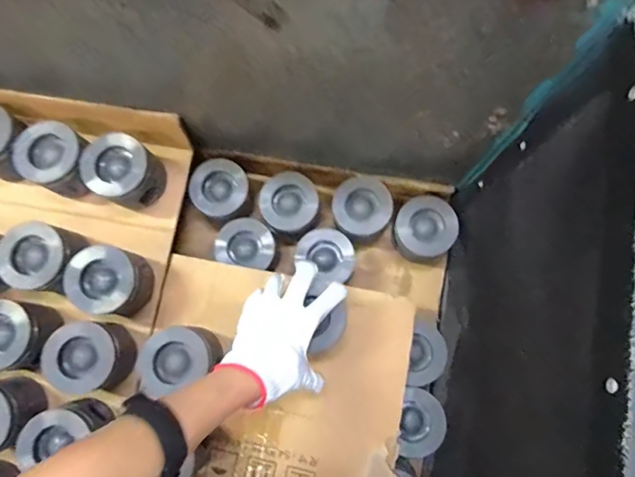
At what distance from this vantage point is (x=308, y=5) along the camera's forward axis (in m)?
0.358

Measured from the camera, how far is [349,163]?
77.1 cm

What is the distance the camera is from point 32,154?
2.002 feet

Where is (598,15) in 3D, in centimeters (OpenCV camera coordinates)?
(19.5, -15.5, 31.0)

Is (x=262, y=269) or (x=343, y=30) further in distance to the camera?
(x=262, y=269)

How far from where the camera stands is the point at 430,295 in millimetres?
705

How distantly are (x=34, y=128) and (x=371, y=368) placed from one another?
0.568 meters

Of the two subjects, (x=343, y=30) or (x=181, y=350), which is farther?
(x=181, y=350)

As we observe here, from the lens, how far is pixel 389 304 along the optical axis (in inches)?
24.73

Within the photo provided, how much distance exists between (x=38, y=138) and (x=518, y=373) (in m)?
0.733

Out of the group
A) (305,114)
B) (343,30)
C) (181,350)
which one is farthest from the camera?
(305,114)

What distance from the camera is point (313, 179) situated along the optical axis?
0.731 metres

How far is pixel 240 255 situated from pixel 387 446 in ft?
1.100

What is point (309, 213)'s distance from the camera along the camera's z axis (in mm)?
683

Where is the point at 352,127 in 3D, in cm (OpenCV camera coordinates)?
(5.8, -18.7, 74.7)

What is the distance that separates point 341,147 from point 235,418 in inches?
18.11

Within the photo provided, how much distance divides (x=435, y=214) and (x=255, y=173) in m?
0.296

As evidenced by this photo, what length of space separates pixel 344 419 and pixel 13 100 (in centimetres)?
64.4

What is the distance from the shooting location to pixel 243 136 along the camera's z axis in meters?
0.732

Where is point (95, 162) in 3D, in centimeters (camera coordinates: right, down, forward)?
(-30.4, -10.4, 61.1)

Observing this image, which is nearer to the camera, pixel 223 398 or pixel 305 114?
pixel 223 398

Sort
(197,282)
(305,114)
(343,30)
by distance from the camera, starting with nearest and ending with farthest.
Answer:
(343,30) → (197,282) → (305,114)

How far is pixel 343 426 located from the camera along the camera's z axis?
602 mm
